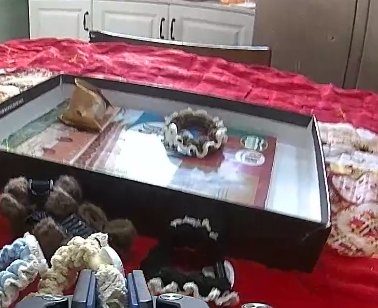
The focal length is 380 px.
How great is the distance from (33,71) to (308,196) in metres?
0.494

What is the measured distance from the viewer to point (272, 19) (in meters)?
1.430

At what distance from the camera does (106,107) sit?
1.363 ft

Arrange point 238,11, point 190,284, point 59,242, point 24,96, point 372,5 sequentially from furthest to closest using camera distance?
point 238,11 → point 372,5 → point 24,96 → point 59,242 → point 190,284

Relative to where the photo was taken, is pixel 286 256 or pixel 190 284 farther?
pixel 286 256

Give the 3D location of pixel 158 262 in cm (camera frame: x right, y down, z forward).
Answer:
(-1.7, 6.4, 22.4)

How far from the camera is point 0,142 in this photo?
0.353 meters

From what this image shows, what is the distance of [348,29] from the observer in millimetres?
1351

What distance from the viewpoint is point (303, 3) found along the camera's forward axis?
136.9cm

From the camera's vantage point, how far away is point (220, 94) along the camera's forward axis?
1.847 ft

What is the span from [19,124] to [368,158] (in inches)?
15.91

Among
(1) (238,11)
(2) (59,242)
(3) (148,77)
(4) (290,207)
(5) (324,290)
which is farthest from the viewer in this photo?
(1) (238,11)

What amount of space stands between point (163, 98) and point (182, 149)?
108 mm

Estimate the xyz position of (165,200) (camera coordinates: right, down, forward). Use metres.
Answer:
(-0.015, 0.030, 0.250)

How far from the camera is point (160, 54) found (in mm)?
720

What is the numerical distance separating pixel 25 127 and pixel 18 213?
193mm

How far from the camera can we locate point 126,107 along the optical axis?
46.0cm

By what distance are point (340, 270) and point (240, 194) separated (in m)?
0.106

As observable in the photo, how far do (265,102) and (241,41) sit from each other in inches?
54.21

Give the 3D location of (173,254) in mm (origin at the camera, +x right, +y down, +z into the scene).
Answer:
(-9, 61, 234)

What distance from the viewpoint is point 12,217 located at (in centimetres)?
22.4

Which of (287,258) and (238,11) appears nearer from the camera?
(287,258)

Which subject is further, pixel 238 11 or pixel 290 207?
pixel 238 11
